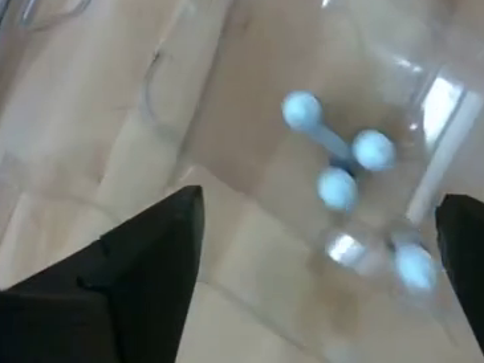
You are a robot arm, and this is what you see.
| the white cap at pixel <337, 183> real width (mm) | 18 |
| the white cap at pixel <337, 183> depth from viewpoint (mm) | 205 |
